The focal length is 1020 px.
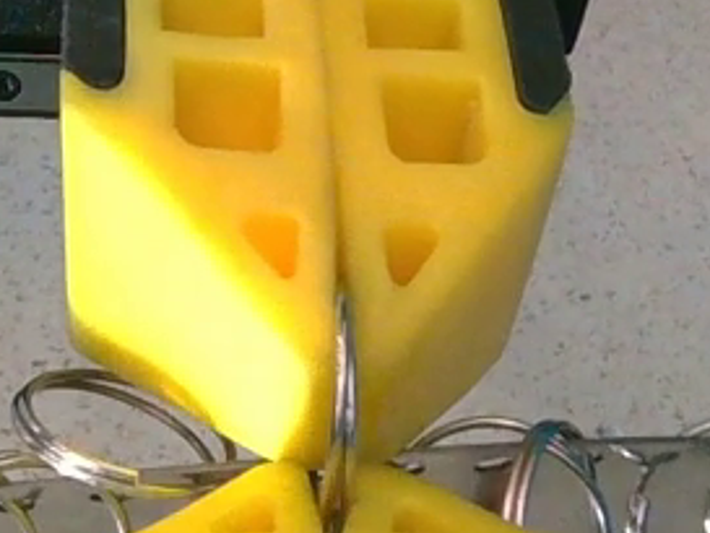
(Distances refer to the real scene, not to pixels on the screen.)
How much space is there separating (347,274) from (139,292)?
0.021m

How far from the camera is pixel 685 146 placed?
51.4cm

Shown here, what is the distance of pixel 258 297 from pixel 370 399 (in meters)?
0.013

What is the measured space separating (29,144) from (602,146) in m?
0.275

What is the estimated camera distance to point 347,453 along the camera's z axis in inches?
3.41

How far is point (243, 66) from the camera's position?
0.095 meters

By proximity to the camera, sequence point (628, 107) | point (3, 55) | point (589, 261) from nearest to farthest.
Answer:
point (3, 55), point (589, 261), point (628, 107)

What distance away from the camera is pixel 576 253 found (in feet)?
1.515

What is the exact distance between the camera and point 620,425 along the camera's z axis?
41.2 centimetres

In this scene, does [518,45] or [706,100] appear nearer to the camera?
[518,45]

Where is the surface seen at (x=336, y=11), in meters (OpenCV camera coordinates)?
(-0.002, -0.026, 0.103)

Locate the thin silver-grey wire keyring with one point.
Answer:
[339,378]

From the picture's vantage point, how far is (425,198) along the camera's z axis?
0.307 feet

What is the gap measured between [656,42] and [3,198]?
359 millimetres

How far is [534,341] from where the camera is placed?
0.429m

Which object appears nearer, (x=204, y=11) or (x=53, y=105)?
(x=204, y=11)

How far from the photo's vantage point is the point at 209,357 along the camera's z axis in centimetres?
9.2

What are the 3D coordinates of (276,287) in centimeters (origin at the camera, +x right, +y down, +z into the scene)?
(-0.7, 0.2, 8.5)
